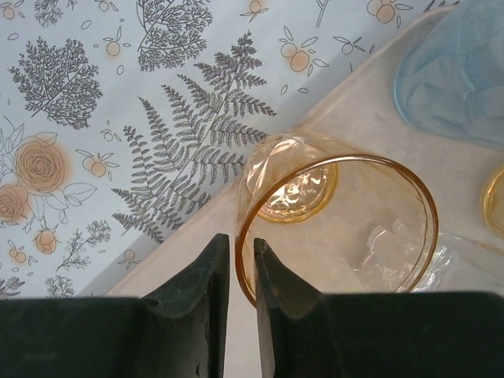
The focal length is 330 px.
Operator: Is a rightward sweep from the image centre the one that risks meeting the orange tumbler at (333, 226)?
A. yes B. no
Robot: A
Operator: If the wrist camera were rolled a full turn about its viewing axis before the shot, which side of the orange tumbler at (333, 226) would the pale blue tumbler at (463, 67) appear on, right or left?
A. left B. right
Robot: B
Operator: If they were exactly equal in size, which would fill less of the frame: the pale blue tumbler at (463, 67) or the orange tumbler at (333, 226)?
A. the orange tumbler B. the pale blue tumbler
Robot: A
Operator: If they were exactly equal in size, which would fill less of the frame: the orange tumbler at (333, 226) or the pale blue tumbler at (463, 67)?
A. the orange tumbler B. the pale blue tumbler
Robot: A
